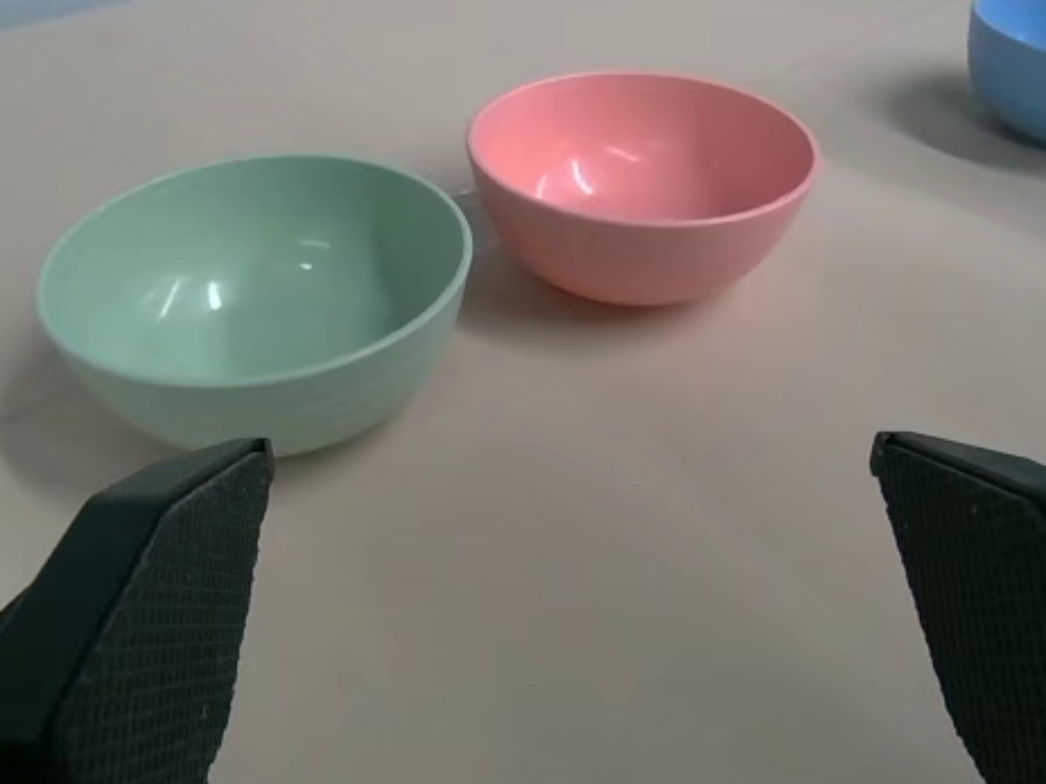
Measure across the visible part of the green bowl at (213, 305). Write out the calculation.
Real size ≈ 12.6 cm
Endpoints: (39, 305), (459, 305)
Size in pixels = 459 - 39 = 420 px
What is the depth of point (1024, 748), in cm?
7.4
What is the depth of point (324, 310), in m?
0.330
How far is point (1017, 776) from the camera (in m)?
0.076
